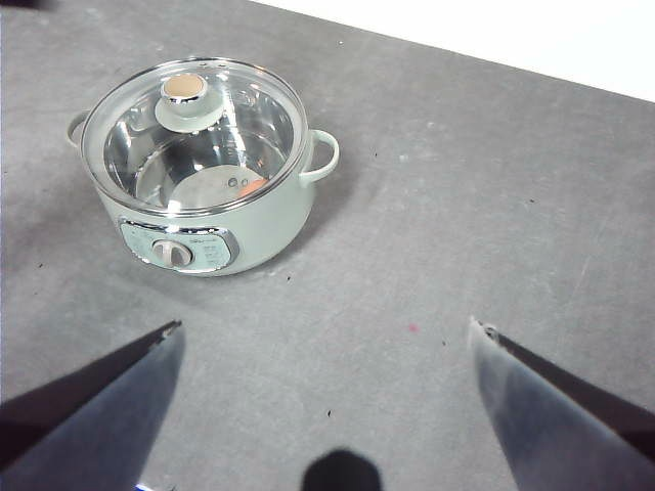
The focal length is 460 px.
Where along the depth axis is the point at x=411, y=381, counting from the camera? 19.4 inches
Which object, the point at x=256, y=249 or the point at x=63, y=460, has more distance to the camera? the point at x=256, y=249
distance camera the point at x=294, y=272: 22.1 inches
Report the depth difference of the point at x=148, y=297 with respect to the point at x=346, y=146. -5.4 inches
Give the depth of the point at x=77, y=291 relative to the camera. 21.3 inches
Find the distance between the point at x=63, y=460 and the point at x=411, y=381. 17.6 inches
